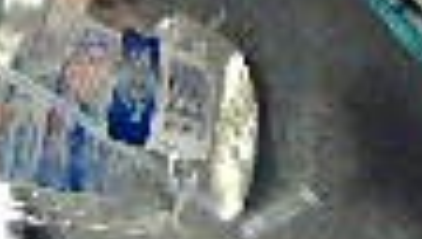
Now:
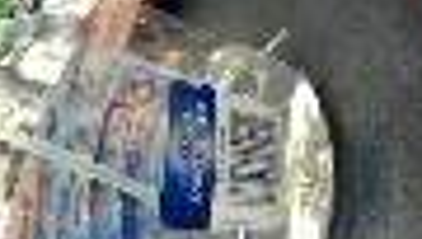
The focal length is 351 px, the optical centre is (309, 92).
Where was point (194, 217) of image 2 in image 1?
[135, 133]
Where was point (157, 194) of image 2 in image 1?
[105, 119]
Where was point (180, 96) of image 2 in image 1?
[131, 40]
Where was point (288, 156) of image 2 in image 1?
[220, 109]
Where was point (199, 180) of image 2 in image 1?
[141, 106]
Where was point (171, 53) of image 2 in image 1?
[126, 19]
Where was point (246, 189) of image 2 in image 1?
[181, 122]
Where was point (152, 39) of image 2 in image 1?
[110, 5]
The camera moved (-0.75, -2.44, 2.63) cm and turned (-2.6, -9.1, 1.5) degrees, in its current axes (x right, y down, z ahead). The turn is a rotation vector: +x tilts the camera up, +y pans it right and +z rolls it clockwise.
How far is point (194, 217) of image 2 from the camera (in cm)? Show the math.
Same point in image 1: (135, 133)
Lens distortion: too large to triangulate
Depth by eye ~ 9.7 cm
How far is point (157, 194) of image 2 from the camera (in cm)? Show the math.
Same point in image 1: (105, 119)
Lens distortion: too large to triangulate
Depth by eye ~ 9.0 cm
